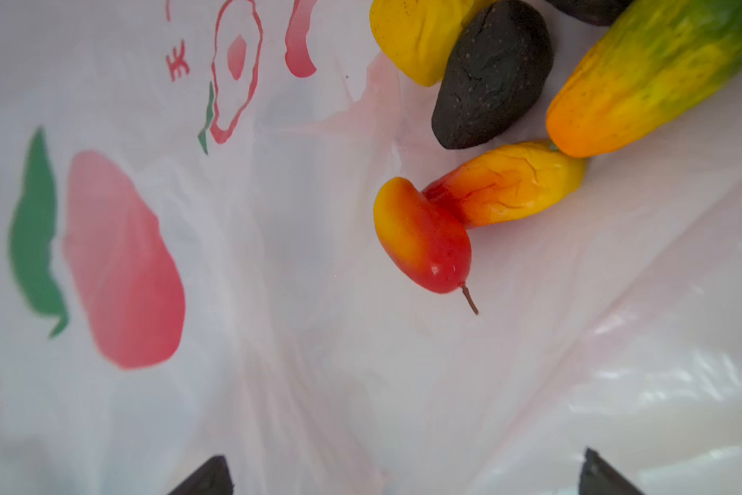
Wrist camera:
**Which way do we move the green-yellow oblong fruit at pixel <703, 20> to line it up with the gripper, right or left in the photo?**
left

**Determine whether the gripper lies to the right or left of the yellow-to-red mango at pixel <519, 178> in image coordinates.**
left

**If the robot picked up the green-yellow oblong fruit at pixel <703, 20> and set it down at the yellow-to-red mango at pixel <519, 178>, would the object move farther from the camera or closer to the camera?**
farther

**Which way, up or down in the image, would the green-yellow oblong fruit at pixel <703, 20> have to slide to end up at the yellow-to-red mango at pixel <519, 178>?**
down

